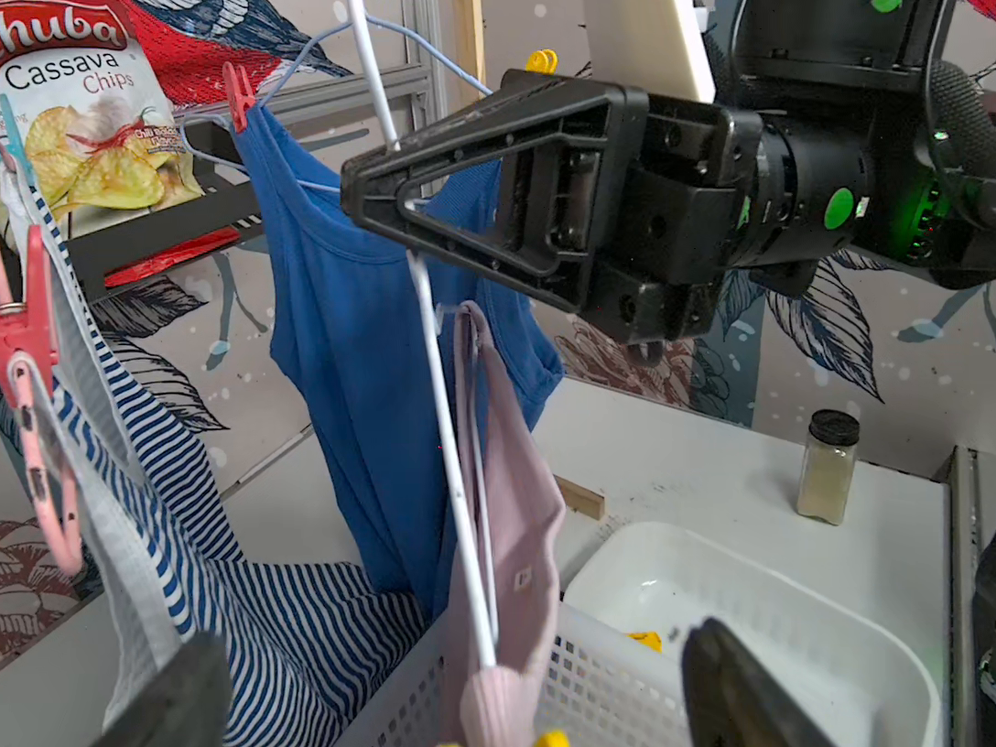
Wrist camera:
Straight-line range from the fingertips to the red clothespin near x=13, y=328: 0.167 m.
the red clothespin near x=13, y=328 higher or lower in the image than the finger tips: Higher.
